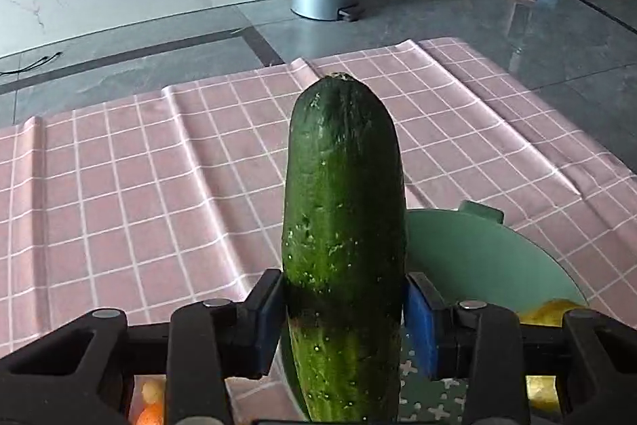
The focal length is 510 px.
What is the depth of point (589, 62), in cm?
166.5
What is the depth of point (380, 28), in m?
1.680
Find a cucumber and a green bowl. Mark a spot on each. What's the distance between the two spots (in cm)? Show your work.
Cucumber: pixel (344, 225), depth ~ 12.5 cm
Green bowl: pixel (490, 259), depth ~ 34.5 cm
Offset in the image plane ~ 11.4 cm
Depth offset = 34.5 - 12.5 = 22.0 cm
Total distance = sqrt(offset in the image plane**2 + depth offset**2) = sqrt(11.4**2 + 22.0**2) = 24.8 cm
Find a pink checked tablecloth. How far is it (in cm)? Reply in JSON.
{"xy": [76, 184], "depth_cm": 44.1}
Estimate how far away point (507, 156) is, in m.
0.527
